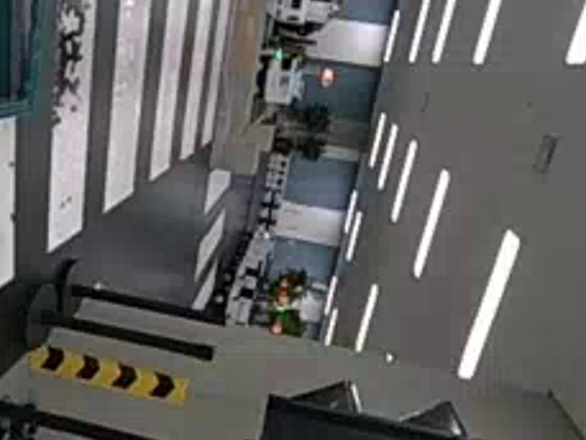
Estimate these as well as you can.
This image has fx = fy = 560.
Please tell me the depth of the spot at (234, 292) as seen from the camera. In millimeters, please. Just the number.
9699
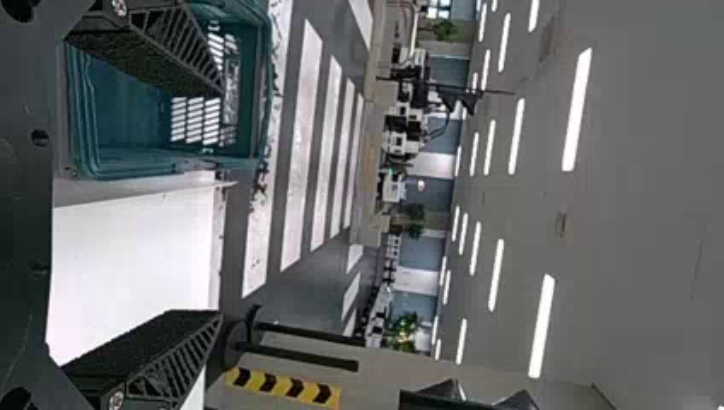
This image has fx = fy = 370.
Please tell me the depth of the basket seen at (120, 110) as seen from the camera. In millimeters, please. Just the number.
460
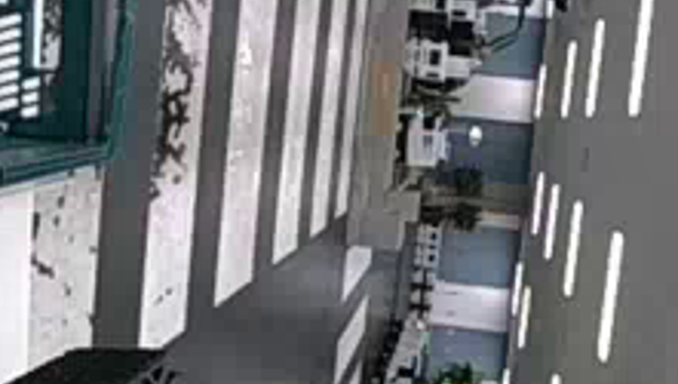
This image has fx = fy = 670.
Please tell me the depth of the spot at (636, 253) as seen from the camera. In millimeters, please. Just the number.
5503
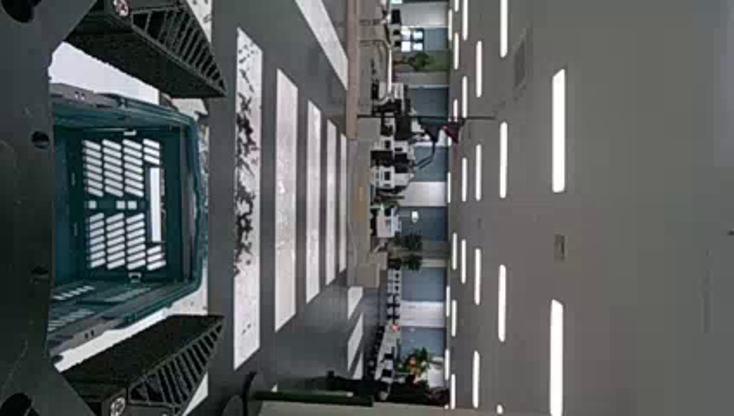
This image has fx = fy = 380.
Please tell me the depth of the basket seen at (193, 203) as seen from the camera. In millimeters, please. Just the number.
430
